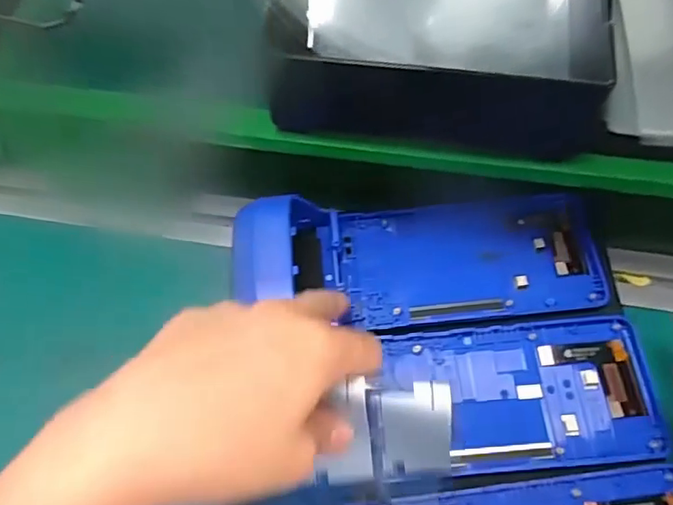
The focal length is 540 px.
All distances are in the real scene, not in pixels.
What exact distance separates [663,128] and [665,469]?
0.181 meters

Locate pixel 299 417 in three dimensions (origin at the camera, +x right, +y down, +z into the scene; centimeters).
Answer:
(-1.3, 5.7, 18.8)

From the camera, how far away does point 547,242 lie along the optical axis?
34.3cm

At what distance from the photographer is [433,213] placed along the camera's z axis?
365mm

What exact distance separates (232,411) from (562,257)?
0.810ft

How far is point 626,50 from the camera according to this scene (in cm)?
28.0

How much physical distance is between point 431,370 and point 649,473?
12.8cm

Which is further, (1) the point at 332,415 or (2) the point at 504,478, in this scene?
(2) the point at 504,478

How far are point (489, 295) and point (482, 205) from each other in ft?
0.205

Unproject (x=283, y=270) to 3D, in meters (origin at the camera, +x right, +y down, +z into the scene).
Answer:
(-0.030, 0.010, 0.302)

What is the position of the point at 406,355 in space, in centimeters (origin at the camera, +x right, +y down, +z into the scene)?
(4.2, 6.1, 32.3)

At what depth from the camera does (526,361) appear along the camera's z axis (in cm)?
32.1

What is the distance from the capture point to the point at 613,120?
0.268 meters

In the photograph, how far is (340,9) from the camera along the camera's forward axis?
280 mm

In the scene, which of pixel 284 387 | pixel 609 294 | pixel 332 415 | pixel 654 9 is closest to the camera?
pixel 284 387

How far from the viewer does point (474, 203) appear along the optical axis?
36.2cm

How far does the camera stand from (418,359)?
1.057 feet

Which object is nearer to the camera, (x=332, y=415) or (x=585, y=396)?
(x=332, y=415)

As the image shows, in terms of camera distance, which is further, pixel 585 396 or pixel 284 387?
pixel 585 396

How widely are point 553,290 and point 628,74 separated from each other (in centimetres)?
13.0

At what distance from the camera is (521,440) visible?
0.304m

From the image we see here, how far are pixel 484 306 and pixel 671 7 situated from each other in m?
0.192

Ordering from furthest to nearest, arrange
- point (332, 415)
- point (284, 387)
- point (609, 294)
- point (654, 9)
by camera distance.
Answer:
point (609, 294)
point (654, 9)
point (332, 415)
point (284, 387)
